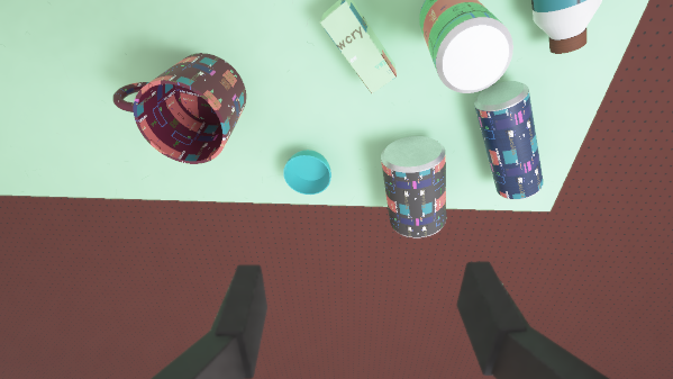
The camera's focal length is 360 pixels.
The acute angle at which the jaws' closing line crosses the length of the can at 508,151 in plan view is 65°.
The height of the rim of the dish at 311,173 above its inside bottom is 0.023 m.
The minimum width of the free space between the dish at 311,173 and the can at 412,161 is 0.067 m.
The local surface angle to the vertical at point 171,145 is 2°.
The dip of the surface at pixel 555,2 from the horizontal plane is 36°.
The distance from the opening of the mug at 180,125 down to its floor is 0.081 m.
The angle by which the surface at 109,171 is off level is 0°.
